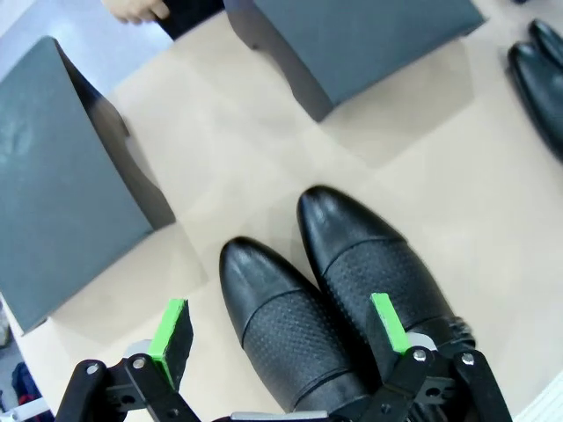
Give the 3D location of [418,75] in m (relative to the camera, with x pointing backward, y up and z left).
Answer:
(-0.299, 0.152, -0.149)

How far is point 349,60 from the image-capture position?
9.30 inches

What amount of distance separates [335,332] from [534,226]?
246 mm

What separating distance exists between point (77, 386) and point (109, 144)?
0.229m

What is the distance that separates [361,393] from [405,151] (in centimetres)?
22.0

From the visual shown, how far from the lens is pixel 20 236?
9.33 inches

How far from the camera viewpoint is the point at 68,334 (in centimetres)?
30.3

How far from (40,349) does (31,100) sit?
1.001 ft

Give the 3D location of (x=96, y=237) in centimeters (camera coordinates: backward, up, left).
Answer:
(-23.8, -1.8, 15.5)

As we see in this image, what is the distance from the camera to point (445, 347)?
0.173 metres

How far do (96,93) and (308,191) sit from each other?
0.247 m

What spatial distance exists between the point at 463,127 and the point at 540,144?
11.0 centimetres

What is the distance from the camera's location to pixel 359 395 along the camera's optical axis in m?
0.179

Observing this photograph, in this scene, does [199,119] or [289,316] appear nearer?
[289,316]

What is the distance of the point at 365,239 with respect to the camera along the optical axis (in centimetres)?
23.9

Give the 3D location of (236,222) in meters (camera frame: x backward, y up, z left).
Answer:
(-0.299, -0.006, 0.041)

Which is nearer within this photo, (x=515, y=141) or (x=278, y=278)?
(x=278, y=278)

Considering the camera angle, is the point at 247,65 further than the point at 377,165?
Yes

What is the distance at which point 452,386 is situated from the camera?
0.084 metres

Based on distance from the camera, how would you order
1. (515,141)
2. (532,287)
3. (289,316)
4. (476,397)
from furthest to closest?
(515,141) → (532,287) → (289,316) → (476,397)

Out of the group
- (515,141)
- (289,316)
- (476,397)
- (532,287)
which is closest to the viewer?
(476,397)

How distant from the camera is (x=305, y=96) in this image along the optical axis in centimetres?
27.9

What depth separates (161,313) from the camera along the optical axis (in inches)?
11.58
